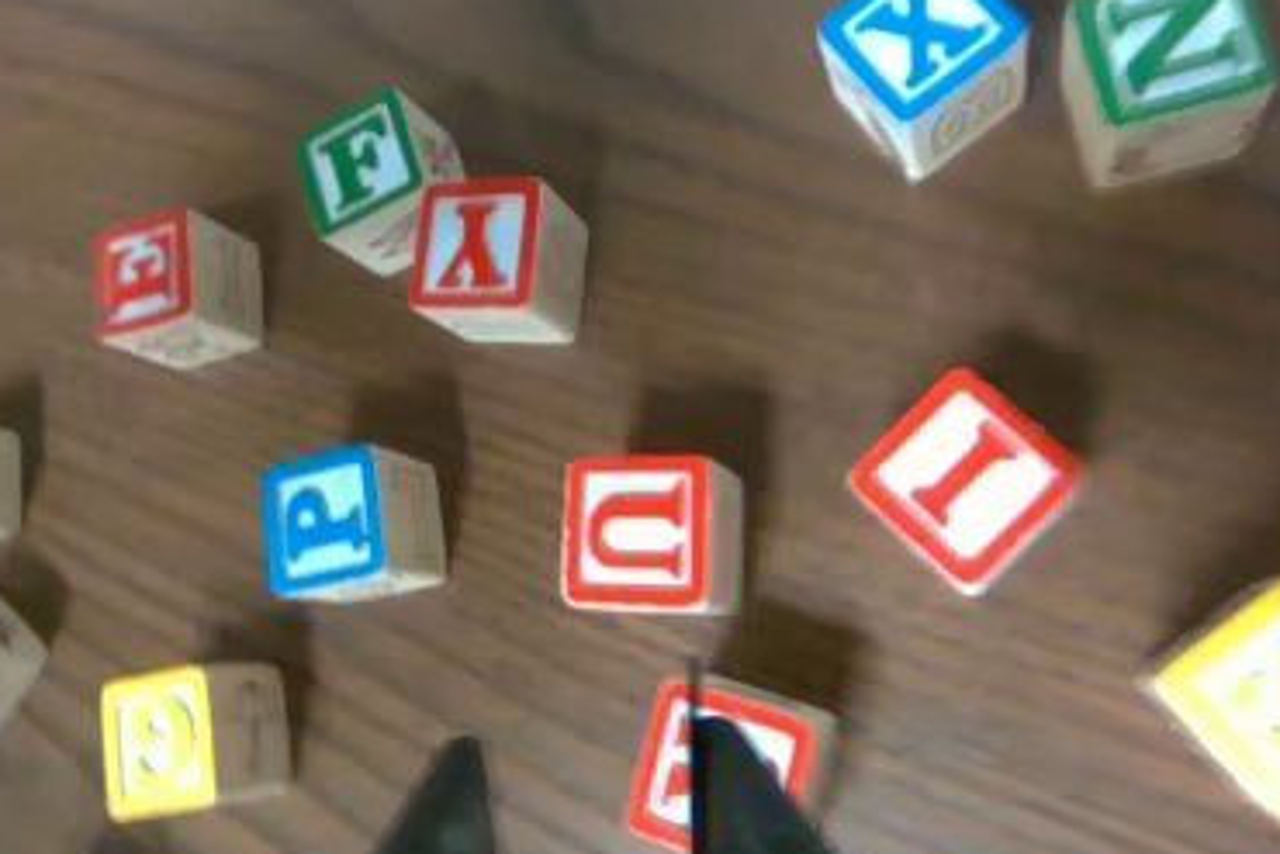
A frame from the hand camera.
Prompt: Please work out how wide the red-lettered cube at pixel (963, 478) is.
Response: About 3.1 cm.

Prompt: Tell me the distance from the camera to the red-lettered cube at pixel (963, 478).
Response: About 20.3 cm.

